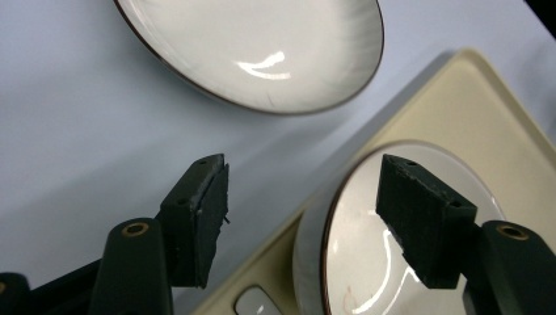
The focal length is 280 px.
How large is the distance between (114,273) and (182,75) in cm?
10.9

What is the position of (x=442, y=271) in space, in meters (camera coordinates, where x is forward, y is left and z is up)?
(0.073, -0.043, -0.029)

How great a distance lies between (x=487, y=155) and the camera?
0.264 m

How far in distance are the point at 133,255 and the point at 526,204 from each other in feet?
1.114

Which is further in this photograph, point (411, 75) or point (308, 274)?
point (411, 75)

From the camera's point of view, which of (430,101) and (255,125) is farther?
(430,101)

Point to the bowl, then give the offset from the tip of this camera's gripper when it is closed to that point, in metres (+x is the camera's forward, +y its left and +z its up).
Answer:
(367, 261), offset (0.070, -0.048, -0.061)

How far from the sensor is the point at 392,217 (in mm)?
91

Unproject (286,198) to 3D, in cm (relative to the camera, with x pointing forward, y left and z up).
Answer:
(17.7, -0.6, -2.6)

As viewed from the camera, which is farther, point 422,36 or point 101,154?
point 422,36

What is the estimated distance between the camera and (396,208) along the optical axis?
0.089m

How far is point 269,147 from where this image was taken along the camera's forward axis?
183 mm

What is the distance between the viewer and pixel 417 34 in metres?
0.283

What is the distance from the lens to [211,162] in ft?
0.301

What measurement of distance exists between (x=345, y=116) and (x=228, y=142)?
94 mm

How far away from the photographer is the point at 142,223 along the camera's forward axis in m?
0.067

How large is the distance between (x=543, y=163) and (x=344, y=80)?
26.0cm

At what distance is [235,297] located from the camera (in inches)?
5.79
